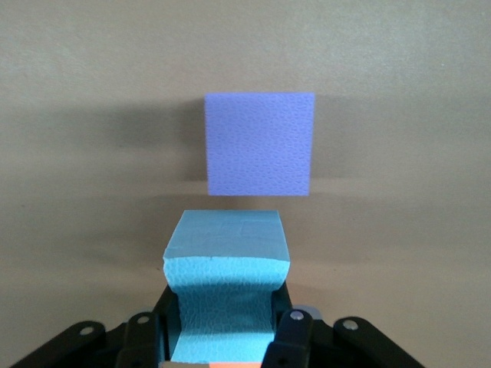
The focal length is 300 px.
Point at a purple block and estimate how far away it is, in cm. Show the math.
Pixel: (258, 132)
Opposite edges: (206, 144), (311, 144)
Size in pixels = 311 − 206 = 105 px
Physical size ≈ 5.9 cm
Distance = focal length × physical size ÷ size in pixels = 300 × 5.9 ÷ 105 = 16.9 cm
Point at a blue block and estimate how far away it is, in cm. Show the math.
Pixel: (227, 258)
Opposite edges: (170, 287), (281, 284)
Size in pixels = √((281 − 170)² + (287 − 284)²) = 111 px
Physical size ≈ 5.0 cm
Distance = focal length × physical size ÷ size in pixels = 300 × 5.0 ÷ 111 = 13.5 cm
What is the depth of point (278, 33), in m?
0.204
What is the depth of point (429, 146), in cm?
22.5
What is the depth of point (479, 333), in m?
0.279
